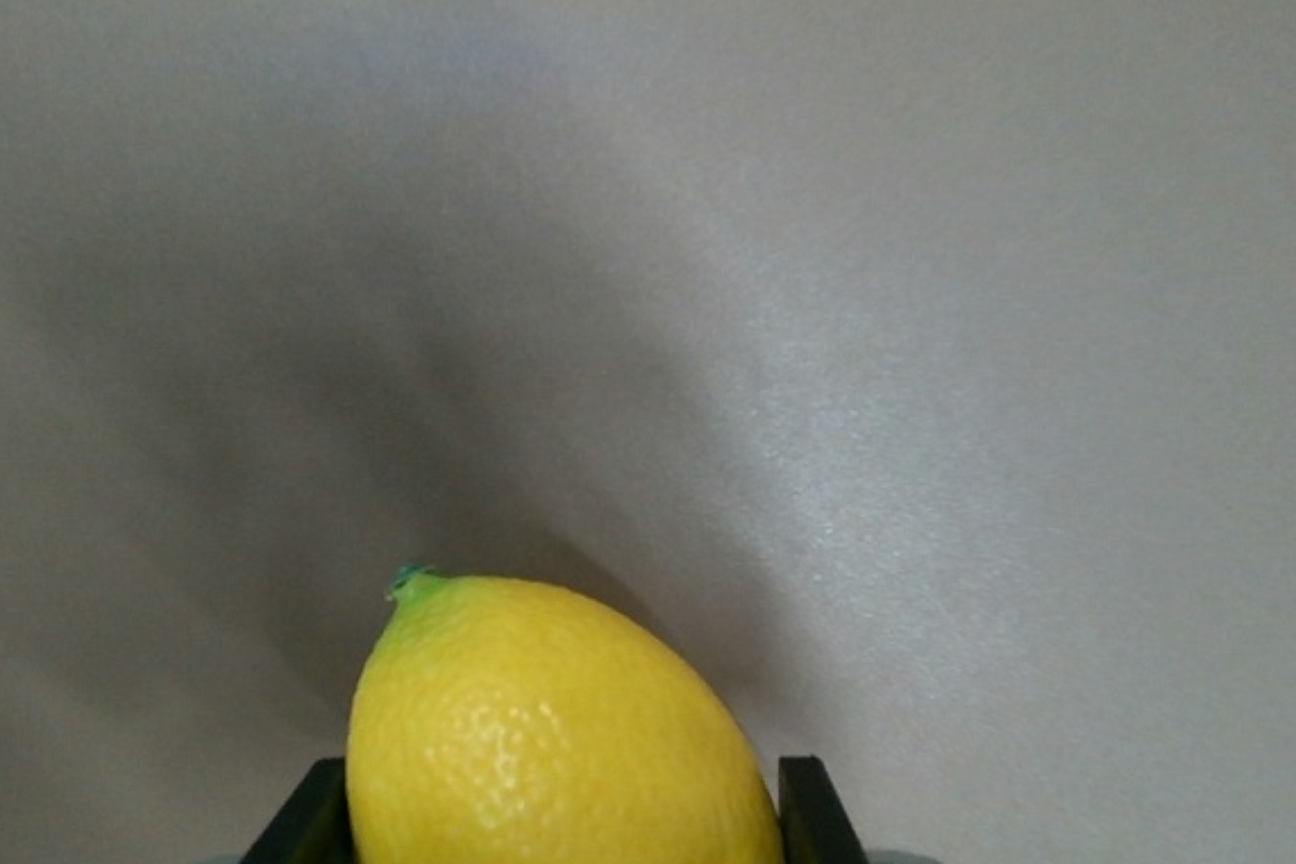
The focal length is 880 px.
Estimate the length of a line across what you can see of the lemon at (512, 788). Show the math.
Physical span ≈ 6.4 cm
Edges: (348, 788), (763, 788)
Span in pixels = 763 − 348 = 415 px
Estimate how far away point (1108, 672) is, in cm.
16.1
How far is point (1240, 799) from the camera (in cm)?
16.4
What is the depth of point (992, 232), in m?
0.150
